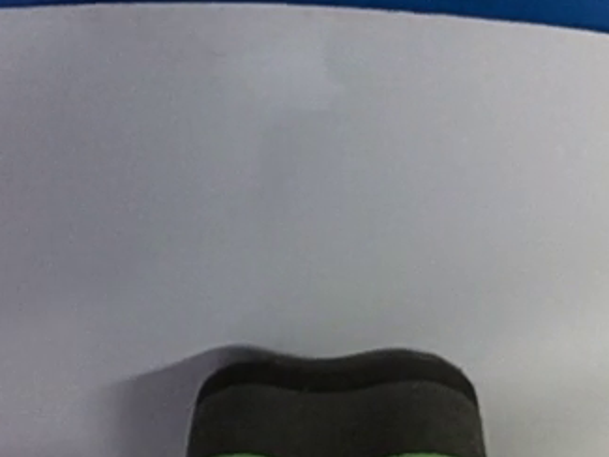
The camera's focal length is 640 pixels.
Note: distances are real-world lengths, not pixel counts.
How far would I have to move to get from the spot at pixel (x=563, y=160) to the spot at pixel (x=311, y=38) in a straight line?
About 0.033 metres.
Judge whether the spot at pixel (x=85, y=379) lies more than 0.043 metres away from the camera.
Yes.
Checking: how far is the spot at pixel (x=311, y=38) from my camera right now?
About 0.070 metres.
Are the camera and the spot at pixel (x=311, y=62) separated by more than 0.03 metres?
Yes.
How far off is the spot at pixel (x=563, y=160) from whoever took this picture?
About 0.072 metres.
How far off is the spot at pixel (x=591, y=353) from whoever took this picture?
About 0.084 metres.
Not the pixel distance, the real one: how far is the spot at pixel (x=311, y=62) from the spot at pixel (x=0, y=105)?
About 0.042 metres.
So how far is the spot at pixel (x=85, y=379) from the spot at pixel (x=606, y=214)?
About 0.079 metres.
